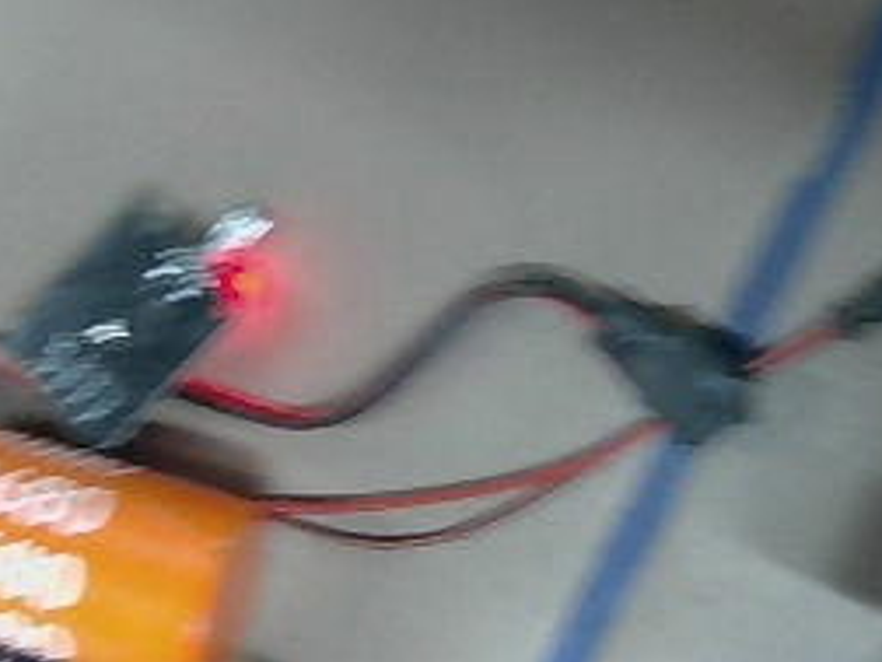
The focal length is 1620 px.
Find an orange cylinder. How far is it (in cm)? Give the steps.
Pixel: (68, 555)
Edges: (24, 654), (84, 453)
Apparent size = √((84 - 24)² + (654 - 453)²) = 210 px
Actual size ≈ 4.5 cm
Distance from the camera = focal length · actual size / apparent size = 1620 · 4.5 / 210 = 34.7 cm
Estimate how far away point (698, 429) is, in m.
0.368
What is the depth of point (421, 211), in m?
0.373
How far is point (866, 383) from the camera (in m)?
0.360
